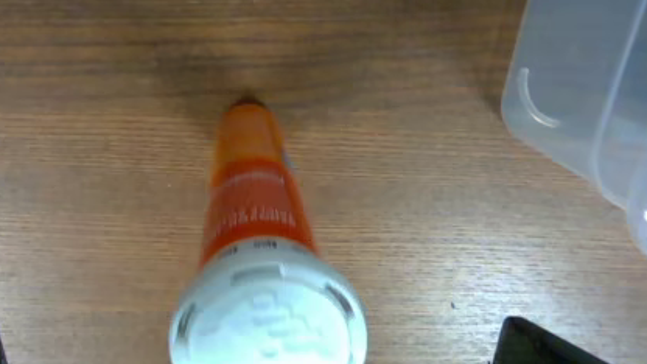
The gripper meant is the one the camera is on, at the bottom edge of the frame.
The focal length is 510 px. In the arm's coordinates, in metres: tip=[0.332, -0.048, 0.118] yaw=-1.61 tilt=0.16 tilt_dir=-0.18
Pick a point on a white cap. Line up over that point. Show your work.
White cap: pixel (269, 330)
Spot straight below the gripper: (249, 347)
Gap right in the image ≈ 0.004 m
Gap up in the image ≈ 0.012 m
Image right, in the arm's axes = (cos(yaw), sin(yaw)) = (cos(-1.61), sin(-1.61)) = (-0.039, -0.999)
Image up, in the arm's axes = (-sin(yaw), cos(yaw)) = (0.999, -0.039)
Move = gap right × image right + gap up × image up = 0.004 × (-0.039, -0.999) + 0.012 × (0.999, -0.039) = (0.012, -0.004) m
Target = tip + move = (0.332, -0.048) + (0.012, -0.004) = (0.344, -0.052) m
Length of the move = √(0.012² + (-0.004)²) = 0.013 m
Lined up to begin with (within 0.02 m)? 0.013 < 0.02, so yes
